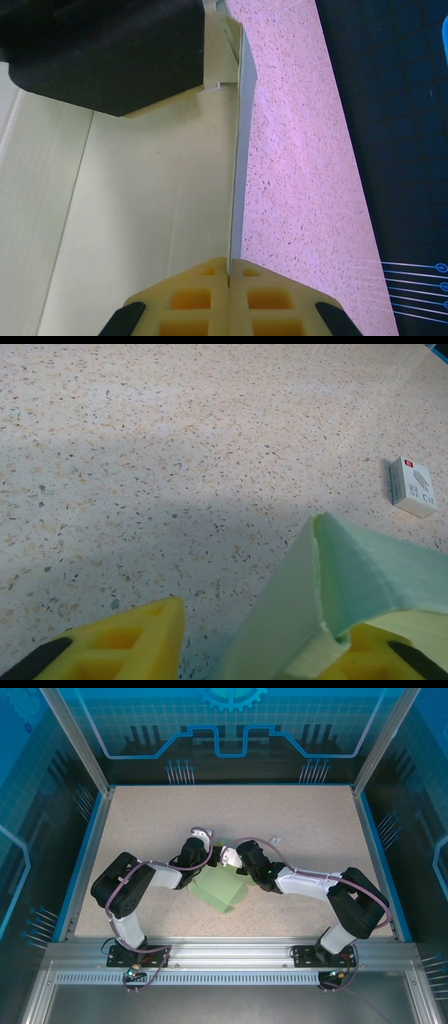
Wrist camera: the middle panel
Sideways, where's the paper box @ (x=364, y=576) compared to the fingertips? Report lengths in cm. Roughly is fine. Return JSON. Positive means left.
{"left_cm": -3}
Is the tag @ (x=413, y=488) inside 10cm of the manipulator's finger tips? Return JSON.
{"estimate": false}
